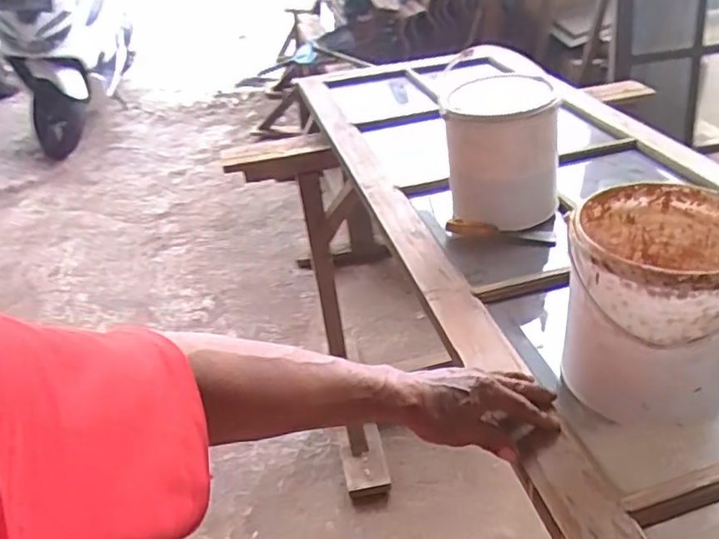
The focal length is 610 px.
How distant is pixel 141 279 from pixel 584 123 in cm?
198.0

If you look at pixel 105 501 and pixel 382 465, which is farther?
pixel 382 465

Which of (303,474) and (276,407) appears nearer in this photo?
(276,407)

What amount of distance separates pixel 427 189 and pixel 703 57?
5.387 feet

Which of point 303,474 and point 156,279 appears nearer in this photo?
point 303,474

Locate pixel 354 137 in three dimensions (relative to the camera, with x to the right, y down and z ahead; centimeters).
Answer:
(-1.0, -29.7, 137.2)

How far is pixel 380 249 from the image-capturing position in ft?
8.174

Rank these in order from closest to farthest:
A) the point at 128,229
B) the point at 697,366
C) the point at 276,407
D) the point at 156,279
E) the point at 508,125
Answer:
1. the point at 276,407
2. the point at 697,366
3. the point at 508,125
4. the point at 156,279
5. the point at 128,229

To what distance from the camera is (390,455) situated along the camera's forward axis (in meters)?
1.632

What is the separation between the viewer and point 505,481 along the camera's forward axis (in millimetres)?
1535

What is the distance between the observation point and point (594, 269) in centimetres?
55.5

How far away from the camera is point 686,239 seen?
2.145 feet

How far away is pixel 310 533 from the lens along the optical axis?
150.9 cm

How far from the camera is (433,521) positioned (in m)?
1.478

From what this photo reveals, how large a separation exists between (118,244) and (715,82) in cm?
250.1

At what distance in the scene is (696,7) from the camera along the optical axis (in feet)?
6.616

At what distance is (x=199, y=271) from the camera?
2.496 m

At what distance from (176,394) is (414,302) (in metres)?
1.719

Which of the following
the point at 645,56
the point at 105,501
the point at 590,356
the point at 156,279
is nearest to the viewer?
the point at 105,501

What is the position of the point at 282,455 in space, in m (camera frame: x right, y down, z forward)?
(-0.209, 0.509, 1.688)

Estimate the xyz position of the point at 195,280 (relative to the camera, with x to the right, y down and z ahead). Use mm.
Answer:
(-647, 45, 2467)

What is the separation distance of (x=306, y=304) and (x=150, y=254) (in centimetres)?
76.2

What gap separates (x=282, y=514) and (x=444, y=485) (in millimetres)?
417
